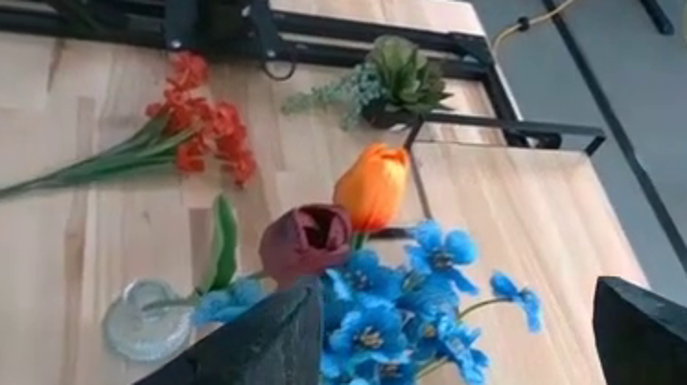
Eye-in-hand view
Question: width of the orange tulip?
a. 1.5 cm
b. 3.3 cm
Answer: b.

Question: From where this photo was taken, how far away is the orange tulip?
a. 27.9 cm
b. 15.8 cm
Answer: a.

